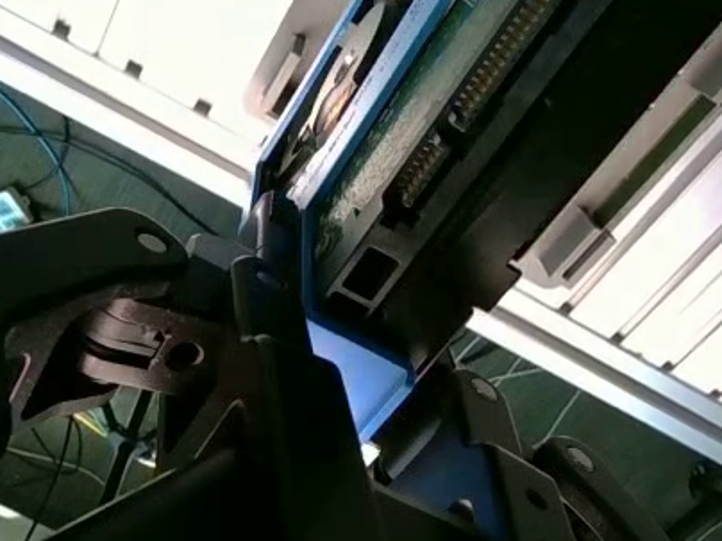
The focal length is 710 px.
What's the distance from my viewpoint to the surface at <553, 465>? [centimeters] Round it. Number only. 13
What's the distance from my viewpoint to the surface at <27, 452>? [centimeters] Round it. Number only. 158
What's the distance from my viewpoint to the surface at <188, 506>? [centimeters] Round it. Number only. 7
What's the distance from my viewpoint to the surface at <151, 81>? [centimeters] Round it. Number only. 36
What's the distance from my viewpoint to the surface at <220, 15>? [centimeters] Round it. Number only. 35
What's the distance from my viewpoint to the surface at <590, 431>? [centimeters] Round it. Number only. 162
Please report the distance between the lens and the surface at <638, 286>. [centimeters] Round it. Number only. 43
